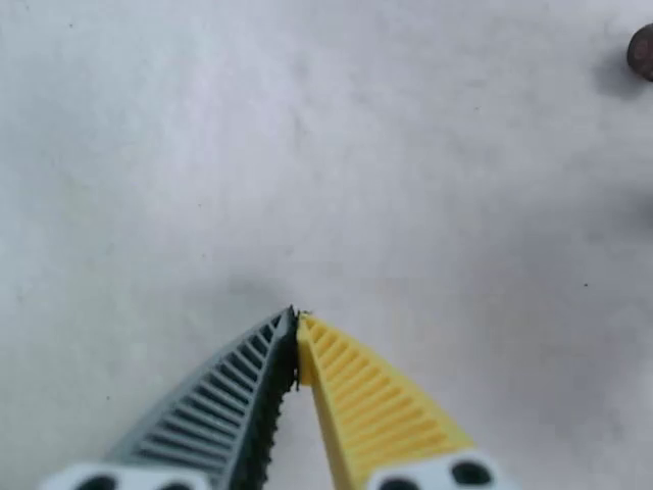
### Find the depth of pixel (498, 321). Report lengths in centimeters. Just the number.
15.0

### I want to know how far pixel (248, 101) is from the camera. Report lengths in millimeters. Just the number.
172

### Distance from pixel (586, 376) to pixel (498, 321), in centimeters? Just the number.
3.1

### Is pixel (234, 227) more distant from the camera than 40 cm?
no

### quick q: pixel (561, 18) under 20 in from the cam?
yes

